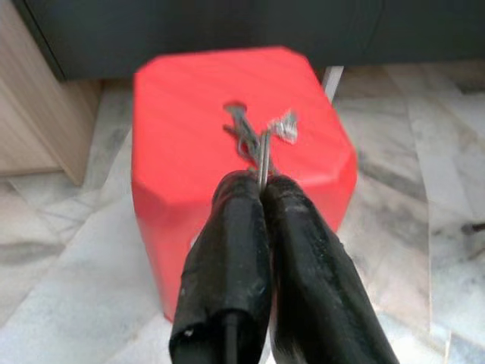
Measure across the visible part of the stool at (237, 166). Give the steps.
Actual size ≈ 25.2 cm
Edges: (133, 197), (345, 135)
Apparent size = sqrt((345 - 133)^2 + (197 - 135)^2) = 221 px
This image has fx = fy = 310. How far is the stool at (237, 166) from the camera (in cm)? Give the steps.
Distance = focal length * actual size / apparent size = 310 * 25.2 / 221 = 35.3 cm
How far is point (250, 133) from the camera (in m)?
0.351
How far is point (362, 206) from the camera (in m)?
0.844
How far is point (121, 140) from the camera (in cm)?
95.2
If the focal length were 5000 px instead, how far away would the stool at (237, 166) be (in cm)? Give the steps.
Distance = focal length * actual size / apparent size = 5000 * 25.2 / 221 = 570.1 cm
